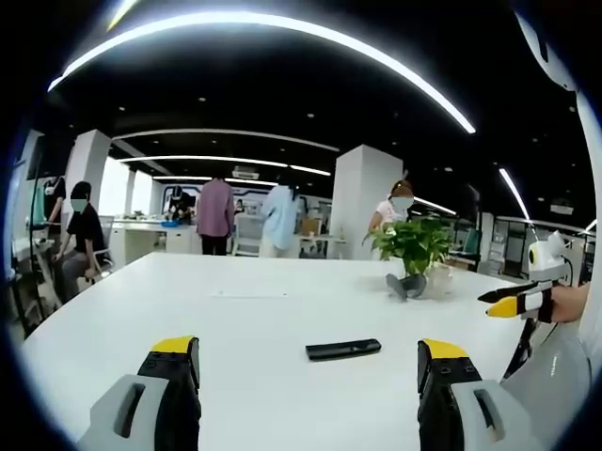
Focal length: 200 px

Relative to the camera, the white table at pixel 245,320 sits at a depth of 41.9 centimeters.
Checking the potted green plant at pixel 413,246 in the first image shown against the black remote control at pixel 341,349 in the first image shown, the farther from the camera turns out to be the potted green plant.
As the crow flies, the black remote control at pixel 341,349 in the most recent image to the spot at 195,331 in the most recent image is 29.7 centimeters.
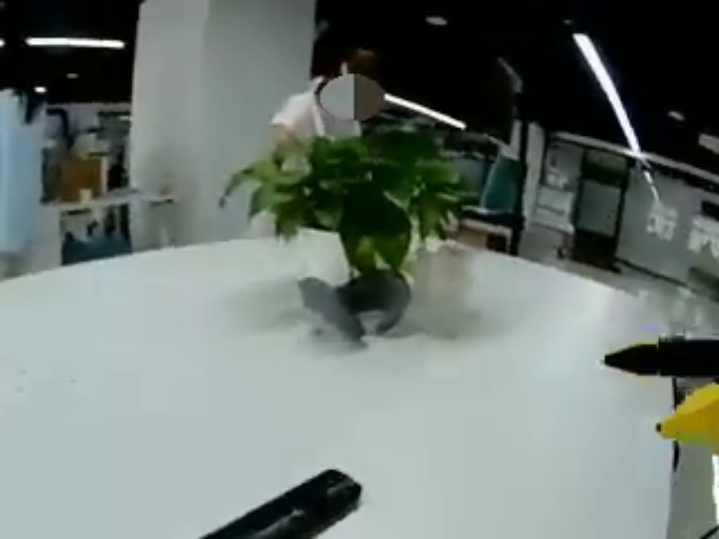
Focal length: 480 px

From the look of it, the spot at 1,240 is 133.3 centimeters from the camera.
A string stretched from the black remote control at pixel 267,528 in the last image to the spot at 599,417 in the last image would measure 44.8 centimeters.
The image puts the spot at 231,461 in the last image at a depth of 35.5 centimeters.
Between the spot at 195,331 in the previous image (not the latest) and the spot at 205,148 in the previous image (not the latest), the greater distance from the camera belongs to the spot at 205,148 in the previous image (not the latest).
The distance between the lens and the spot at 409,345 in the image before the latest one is 35.7 centimeters.
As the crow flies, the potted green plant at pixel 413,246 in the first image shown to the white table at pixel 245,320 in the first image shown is 62.8 centimeters.
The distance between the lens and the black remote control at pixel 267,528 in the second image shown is 27.3 centimeters.
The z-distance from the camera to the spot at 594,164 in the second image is 509.3 centimeters.
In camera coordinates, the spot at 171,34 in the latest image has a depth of 264.5 centimeters.
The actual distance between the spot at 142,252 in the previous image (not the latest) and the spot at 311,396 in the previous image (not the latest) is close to 293.1 centimeters.
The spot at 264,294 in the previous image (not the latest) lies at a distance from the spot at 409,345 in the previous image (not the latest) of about 43.8 centimeters.
